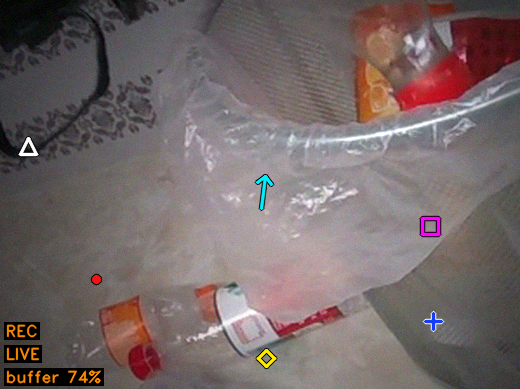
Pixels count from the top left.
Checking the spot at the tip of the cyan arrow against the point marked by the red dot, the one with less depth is the spot at the tip of the cyan arrow.
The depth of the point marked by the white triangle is 36.9 inches.
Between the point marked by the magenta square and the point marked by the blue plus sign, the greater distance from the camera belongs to the point marked by the blue plus sign.
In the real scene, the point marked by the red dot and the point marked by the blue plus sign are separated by 18.6 inches, point to point.
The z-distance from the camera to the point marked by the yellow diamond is 22.7 inches.
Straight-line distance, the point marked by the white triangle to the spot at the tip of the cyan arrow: 28.2 inches.
